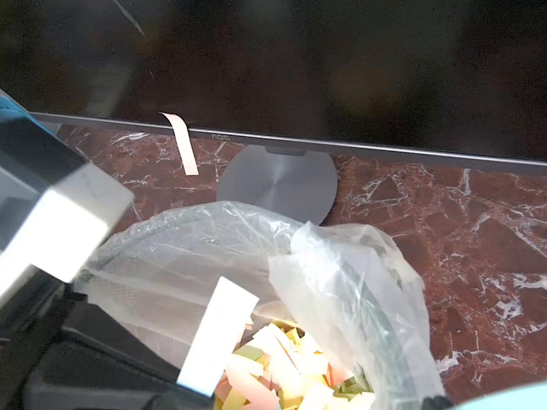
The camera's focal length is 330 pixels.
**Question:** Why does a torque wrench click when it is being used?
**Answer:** It clicks to signal that the set torque has been reached.

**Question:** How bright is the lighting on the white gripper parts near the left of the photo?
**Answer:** Very bright, nearly washed out

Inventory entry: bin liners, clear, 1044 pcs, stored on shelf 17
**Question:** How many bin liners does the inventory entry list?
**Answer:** 1044 pcs

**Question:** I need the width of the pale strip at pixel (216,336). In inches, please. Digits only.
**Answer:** 0.8

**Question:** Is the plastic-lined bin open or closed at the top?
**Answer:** Open

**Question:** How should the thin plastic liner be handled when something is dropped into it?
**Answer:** Keep the gripper clear of the plastic so it doesn't snag or tear.

